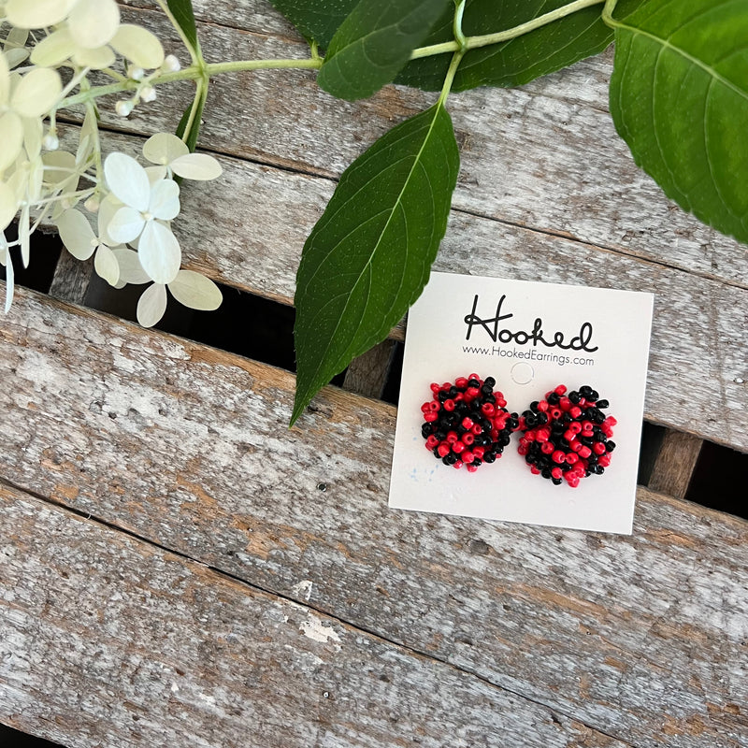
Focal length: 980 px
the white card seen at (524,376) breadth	2 inches
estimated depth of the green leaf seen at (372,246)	8 inches
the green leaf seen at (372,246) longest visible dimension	3 inches
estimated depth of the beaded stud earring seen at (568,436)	8 inches
